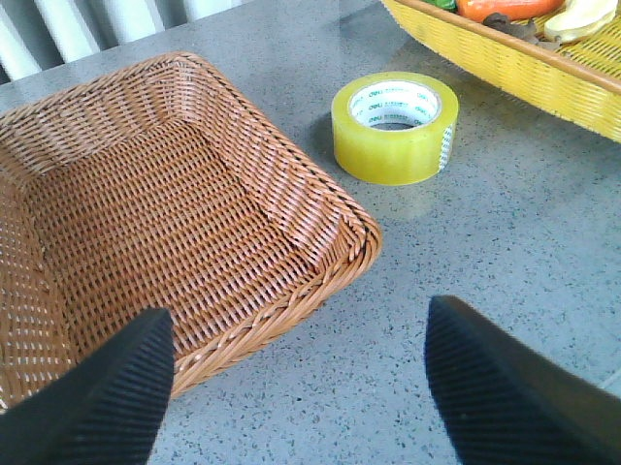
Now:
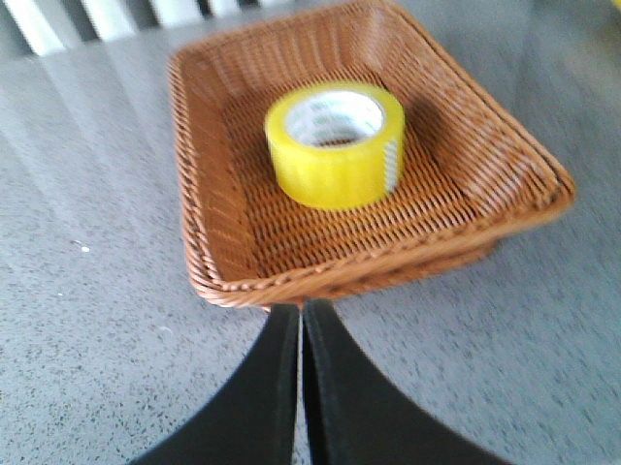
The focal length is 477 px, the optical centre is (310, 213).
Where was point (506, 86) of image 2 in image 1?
[322, 122]
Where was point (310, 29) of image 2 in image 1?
[115, 91]
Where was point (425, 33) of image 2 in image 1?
[230, 86]
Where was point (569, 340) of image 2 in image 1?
[403, 376]
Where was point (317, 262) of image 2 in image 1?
hidden
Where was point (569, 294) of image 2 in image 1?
[398, 328]
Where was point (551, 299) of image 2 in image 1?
[384, 337]
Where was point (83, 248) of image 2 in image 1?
out of view
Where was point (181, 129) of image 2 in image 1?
out of view
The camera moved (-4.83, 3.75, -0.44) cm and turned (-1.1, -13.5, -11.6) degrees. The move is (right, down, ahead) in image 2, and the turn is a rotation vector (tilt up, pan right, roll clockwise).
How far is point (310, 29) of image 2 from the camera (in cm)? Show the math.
In image 1: (115, 91)
Lens distortion: small
Without the rotation = (115, 91) rotated by (1.1, 13.5, 11.6) degrees = (262, 65)
Shift in x = 262 - 310 = -48 px
Pixels from centre = 262 - 310 = -48 px
Depth = (focal length * move right - pixels from centre * move ahead) / shift = (477 * (-4.83) - (-48) * (-0.44)) / (-48) = (-2303.91 - 21.12) / (-48) = -2325.03 / (-48) = 48.4 cm
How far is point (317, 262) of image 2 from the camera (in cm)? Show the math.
In image 1: hidden, so can't triangulate
Depth by eye ≈ 33.4 cm
